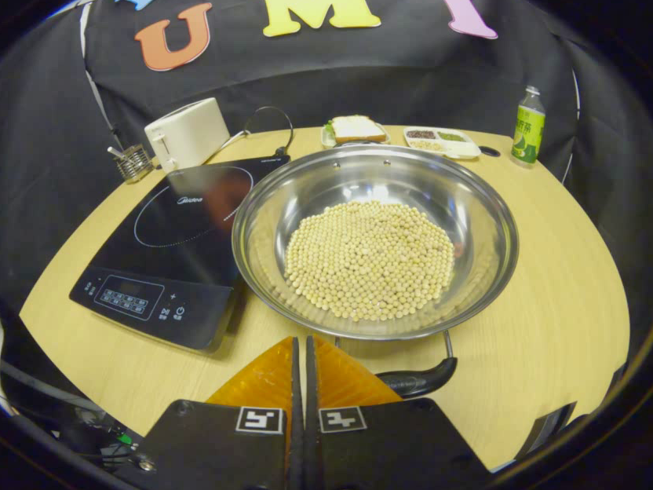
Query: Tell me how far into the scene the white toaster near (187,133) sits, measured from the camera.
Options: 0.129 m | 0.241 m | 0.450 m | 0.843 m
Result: 0.450 m
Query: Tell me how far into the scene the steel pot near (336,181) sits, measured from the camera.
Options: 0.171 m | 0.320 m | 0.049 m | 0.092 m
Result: 0.320 m
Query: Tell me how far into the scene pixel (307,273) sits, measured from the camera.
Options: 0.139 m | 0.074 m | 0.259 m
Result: 0.259 m
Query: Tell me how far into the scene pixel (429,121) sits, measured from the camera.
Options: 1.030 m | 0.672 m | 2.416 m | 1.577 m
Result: 0.672 m
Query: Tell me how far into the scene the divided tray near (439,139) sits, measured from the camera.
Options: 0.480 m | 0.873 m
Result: 0.480 m
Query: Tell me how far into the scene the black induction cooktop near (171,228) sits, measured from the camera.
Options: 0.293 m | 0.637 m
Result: 0.293 m
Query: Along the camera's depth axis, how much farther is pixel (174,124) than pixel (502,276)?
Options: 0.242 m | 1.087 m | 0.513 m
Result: 0.242 m
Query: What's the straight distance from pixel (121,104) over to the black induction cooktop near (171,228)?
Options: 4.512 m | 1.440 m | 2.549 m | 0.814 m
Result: 0.814 m
